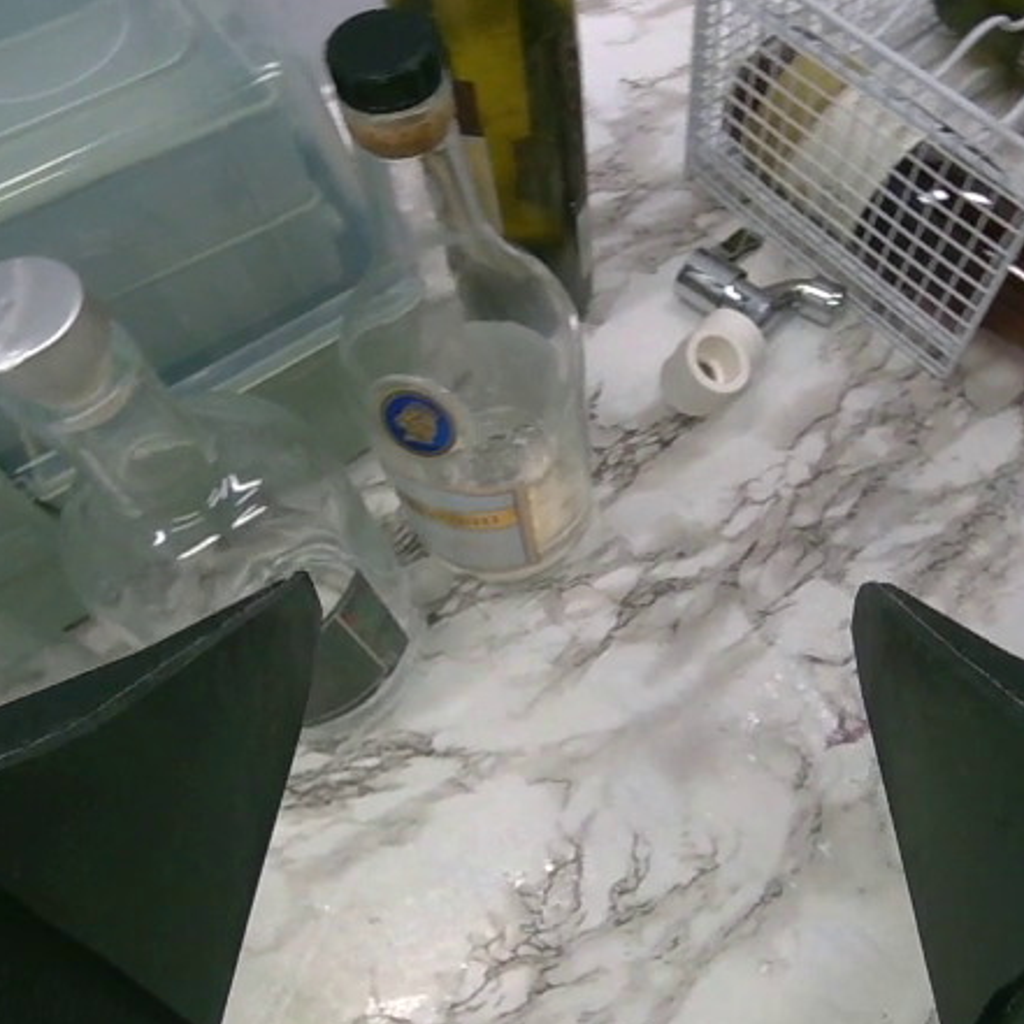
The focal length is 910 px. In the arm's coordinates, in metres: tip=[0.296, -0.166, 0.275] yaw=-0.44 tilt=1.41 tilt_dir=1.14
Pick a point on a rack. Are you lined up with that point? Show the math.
Rack: at (820, 8)
Going straight down, the gripper lands at: (619, 857)
Error right in the picture ~ 0.089 m
Error up in the picture ~ 0.323 m
Picture right, in the arm's axes = (cos(yaw), sin(yaw)) = (cos(-0.44), sin(-0.44)) = (0.905, -0.426)
Picture up, in the arm's axes = (-sin(yaw), cos(yaw)) = (0.426, 0.905)
Move = error right * picture right + error up * picture up = 0.089 * (0.905, -0.426) + 0.323 * (0.426, 0.905) = (0.218, 0.254) m
Target = tip + move = (0.296, -0.166) + (0.218, 0.254) = (0.514, 0.088) m
Length of the move = sqrt(0.218**2 + 0.254**2) = 0.335 m
Lined up (within 0.02 m)? 0.335 >= 0.02, so no
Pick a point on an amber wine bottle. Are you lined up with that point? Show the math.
Amber wine bottle: at (857, 170)
Going straight down, the gripper lands at: (619, 857)
Error right in the picture ~ 0.119 m
Error up in the picture ~ 0.310 m
Picture right, in the arm's axes = (cos(yaw), sin(yaw)) = (cos(-0.44), sin(-0.44)) = (0.905, -0.426)
Picture up, in the arm's axes = (-sin(yaw), cos(yaw)) = (0.426, 0.905)
Move = error right * picture right + error up * picture up = 0.119 * (0.905, -0.426) + 0.310 * (0.426, 0.905) = (0.240, 0.230) m
Target = tip + move = (0.296, -0.166) + (0.240, 0.230) = (0.536, 0.064) m
Length of the move = sqrt(0.240**2 + 0.230**2) = 0.332 m
Lined up (within 0.02 m)? 0.332 >= 0.02, so no
